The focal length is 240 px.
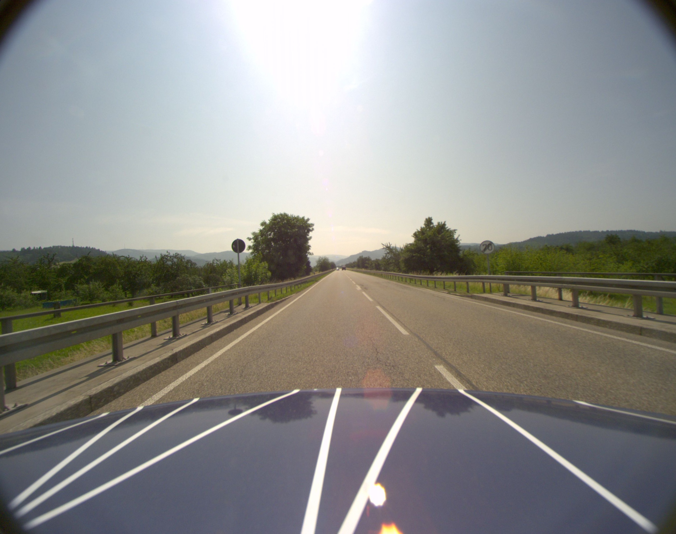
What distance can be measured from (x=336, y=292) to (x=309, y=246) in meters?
21.6

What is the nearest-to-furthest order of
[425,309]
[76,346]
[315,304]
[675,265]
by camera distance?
1. [76,346]
2. [425,309]
3. [315,304]
4. [675,265]

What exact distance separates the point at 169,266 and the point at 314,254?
110 feet

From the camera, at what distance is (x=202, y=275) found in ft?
163

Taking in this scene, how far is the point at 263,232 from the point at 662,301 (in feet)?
101

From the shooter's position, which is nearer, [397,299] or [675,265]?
[397,299]

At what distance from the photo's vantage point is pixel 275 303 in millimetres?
11134

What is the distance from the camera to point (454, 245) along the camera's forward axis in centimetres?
2642

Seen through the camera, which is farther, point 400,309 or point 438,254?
point 438,254

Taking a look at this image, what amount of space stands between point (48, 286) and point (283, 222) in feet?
171

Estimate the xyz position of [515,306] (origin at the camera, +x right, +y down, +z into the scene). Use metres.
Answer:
(6.07, 1.25, 8.16)

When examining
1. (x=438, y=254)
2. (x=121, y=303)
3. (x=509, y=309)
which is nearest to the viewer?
(x=509, y=309)

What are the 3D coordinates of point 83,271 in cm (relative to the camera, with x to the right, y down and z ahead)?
(-4809, 40, 4469)

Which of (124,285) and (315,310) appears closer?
(315,310)

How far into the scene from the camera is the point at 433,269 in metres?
29.6

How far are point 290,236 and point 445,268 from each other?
19.1 meters

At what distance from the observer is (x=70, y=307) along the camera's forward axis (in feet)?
113

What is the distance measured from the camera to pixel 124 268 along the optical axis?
162ft

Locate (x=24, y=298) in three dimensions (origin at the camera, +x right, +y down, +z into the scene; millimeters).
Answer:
(-46433, 4218, 34971)

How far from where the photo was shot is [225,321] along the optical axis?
7.36m

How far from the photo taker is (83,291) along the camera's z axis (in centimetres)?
3775

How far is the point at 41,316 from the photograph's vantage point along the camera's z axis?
27.0 metres

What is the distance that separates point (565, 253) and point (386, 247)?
83.1 ft
